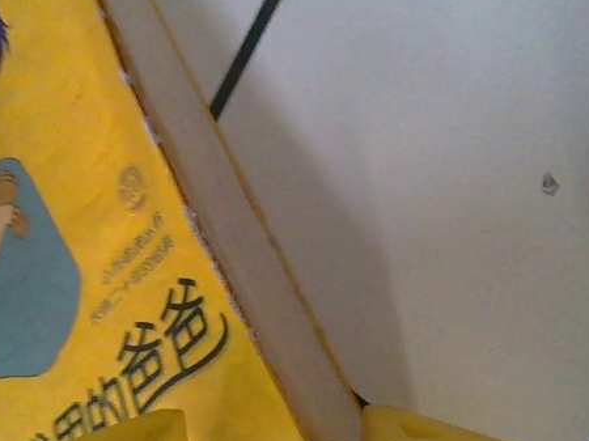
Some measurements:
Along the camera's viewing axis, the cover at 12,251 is 0.123m out.
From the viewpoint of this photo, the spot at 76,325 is 0.113m away.
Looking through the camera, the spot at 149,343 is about 0.104m away.
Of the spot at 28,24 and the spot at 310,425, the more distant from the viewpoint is the spot at 28,24.
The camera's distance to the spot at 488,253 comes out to 0.096m.
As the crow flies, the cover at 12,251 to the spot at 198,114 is 0.058m.
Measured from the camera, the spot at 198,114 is 0.116m away.
